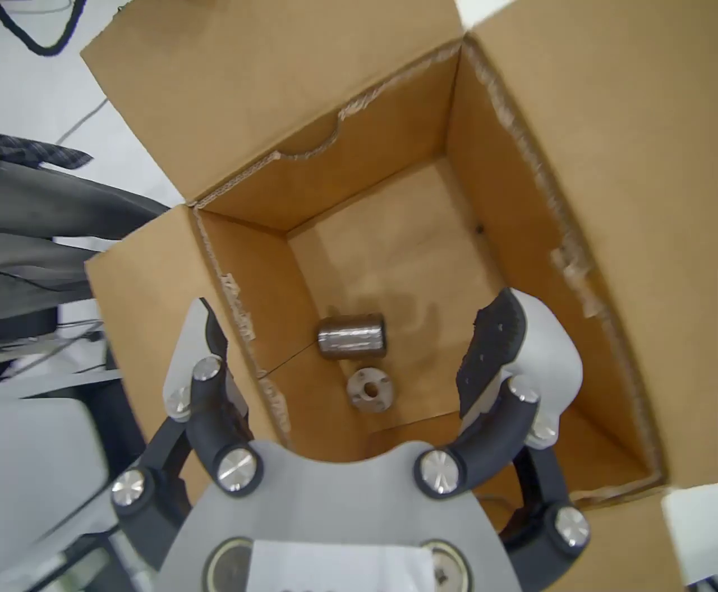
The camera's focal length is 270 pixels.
### distance camera the cylinder near [351, 336]
around 29.8 cm

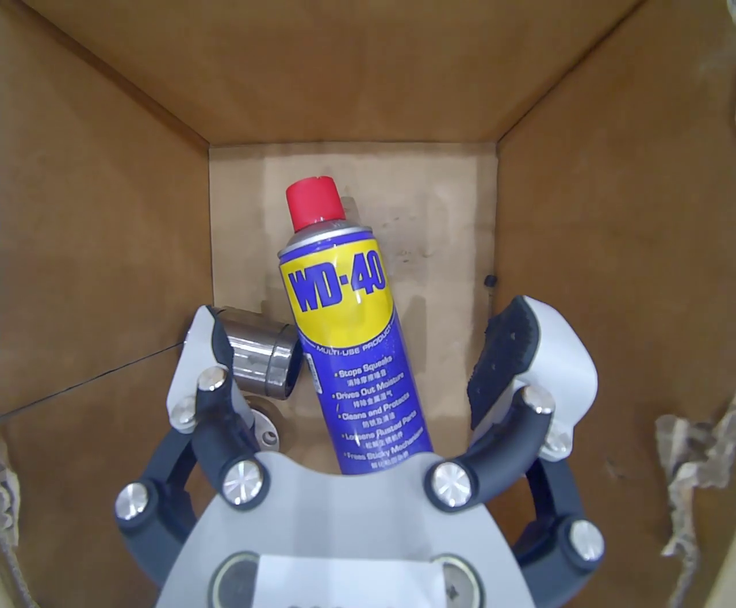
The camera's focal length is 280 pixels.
### distance camera the round metal flange near [265, 429]
around 20.8 cm

